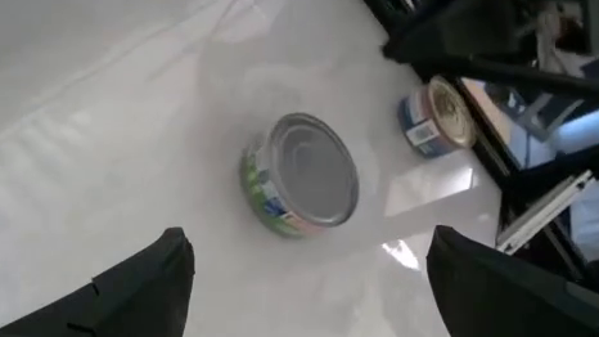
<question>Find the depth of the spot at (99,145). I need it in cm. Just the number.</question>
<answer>22.5</answer>
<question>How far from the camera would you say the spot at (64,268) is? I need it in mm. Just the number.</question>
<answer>190</answer>
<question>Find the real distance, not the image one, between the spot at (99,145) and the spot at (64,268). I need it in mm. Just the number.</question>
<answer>70</answer>
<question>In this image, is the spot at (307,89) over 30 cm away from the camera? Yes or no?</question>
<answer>Yes.</answer>
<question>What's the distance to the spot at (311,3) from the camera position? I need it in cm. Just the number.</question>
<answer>43.8</answer>
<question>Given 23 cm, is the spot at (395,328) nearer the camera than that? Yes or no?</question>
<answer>No.</answer>
